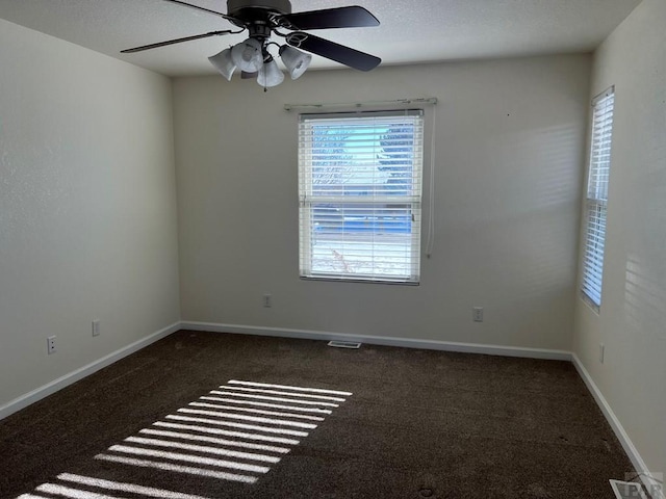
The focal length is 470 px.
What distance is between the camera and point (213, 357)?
3.89 meters

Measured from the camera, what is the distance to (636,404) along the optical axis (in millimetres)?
2379

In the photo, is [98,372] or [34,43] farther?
[98,372]

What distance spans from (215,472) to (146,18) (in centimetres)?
253

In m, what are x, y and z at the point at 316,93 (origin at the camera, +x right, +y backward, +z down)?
(-0.14, -4.07, -1.35)

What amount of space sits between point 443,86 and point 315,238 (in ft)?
5.48

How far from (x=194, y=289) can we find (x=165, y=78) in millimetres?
1977

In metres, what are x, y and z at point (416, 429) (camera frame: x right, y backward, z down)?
(0.48, -2.71, 1.04)

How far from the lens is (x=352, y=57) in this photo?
2240 mm

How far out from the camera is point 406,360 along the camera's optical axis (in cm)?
382

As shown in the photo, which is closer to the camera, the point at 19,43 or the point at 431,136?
the point at 19,43

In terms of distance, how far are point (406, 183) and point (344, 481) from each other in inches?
97.0

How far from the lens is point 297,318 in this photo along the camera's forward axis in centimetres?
437

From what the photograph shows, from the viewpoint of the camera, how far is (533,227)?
3.76 m

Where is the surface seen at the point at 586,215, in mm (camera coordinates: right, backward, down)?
(1894, -3525, -253)

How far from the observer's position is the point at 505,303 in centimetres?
389

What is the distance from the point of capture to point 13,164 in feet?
9.39

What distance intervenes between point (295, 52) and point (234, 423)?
2081 millimetres

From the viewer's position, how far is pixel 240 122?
4246 millimetres

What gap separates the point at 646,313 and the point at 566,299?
1497 mm

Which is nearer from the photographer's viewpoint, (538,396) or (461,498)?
(461,498)

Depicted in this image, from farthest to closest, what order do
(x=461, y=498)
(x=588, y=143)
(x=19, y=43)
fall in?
(x=588, y=143) > (x=19, y=43) > (x=461, y=498)

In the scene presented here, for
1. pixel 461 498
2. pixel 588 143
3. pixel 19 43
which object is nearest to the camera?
pixel 461 498
